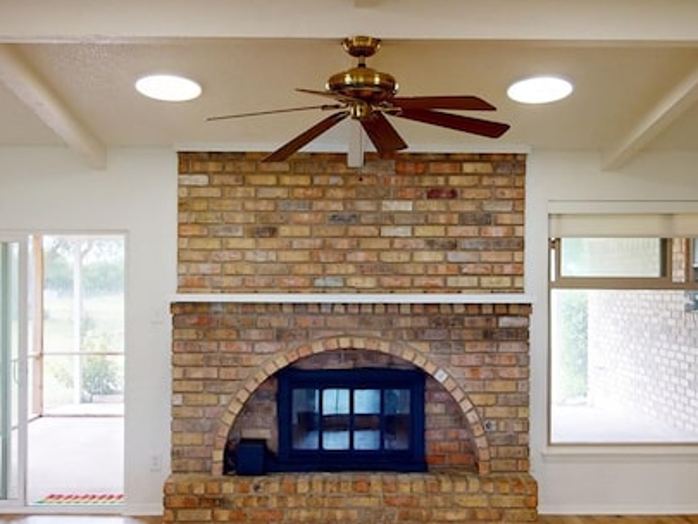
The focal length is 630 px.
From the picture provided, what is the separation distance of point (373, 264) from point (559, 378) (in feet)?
4.75

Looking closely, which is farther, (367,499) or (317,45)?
(367,499)

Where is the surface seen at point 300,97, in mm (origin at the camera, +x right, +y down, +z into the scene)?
(-252, -862, 3332)

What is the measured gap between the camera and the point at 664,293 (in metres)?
4.13

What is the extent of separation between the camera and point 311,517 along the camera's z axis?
3.64 meters

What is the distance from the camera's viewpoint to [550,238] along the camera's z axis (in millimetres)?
4041

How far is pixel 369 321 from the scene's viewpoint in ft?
12.7

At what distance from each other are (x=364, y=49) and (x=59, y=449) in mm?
4763

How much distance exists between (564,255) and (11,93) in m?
3.38

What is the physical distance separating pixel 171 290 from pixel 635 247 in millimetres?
2994

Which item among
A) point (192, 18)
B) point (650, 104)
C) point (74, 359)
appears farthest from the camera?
point (74, 359)

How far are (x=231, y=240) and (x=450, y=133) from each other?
4.85ft

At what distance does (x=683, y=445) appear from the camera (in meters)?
4.07

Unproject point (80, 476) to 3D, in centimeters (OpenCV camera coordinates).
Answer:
(-202, 162, 475)

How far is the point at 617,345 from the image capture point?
4.13m

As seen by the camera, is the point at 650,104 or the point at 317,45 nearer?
the point at 317,45

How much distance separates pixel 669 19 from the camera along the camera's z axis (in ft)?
8.11

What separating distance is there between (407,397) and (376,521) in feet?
2.48

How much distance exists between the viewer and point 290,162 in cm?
391

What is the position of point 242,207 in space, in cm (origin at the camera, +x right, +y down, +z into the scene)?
(-66, -33, 390)

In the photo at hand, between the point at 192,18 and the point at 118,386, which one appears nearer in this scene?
the point at 192,18

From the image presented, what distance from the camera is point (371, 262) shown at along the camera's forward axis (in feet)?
12.8

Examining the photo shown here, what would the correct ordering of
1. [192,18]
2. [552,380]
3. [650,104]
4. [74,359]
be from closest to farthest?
[192,18] → [650,104] → [552,380] → [74,359]
